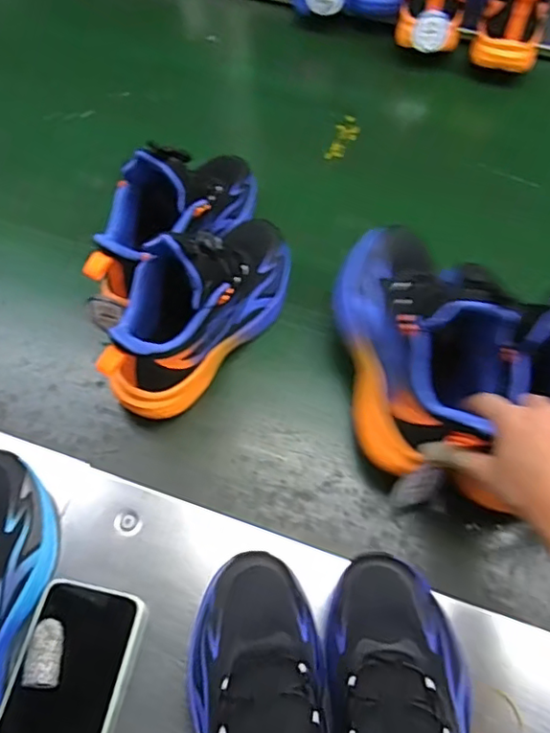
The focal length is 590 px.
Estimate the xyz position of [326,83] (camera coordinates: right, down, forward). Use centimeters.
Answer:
(8.1, -44.6, 93.2)

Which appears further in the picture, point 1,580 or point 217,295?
point 217,295

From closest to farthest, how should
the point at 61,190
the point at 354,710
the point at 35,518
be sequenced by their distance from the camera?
the point at 354,710, the point at 35,518, the point at 61,190

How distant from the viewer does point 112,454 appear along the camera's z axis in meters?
0.54

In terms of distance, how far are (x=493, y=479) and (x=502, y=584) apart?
0.436 feet

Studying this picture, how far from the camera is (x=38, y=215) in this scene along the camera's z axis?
27.13 inches

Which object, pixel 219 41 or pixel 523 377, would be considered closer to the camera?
pixel 523 377

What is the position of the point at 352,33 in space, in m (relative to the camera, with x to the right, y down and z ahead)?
(0.116, -0.502, 0.889)

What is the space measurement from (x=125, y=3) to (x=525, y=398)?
95.6cm

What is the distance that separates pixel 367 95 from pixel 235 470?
0.67m

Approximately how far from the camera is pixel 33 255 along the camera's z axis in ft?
2.16

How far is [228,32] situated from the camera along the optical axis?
0.99 m

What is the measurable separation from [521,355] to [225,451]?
0.867 ft

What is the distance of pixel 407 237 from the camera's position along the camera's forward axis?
556mm

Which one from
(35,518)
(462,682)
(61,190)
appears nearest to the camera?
(462,682)

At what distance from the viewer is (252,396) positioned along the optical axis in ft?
1.86

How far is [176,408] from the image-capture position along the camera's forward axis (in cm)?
54.6

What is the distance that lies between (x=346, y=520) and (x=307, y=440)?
8.2 cm

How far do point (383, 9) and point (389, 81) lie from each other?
0.10 meters

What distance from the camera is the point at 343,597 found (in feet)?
1.34

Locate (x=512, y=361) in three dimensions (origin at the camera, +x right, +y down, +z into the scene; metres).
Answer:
(0.183, -0.004, 0.458)

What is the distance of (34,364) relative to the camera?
58.4cm

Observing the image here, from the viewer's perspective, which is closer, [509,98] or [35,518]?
[35,518]
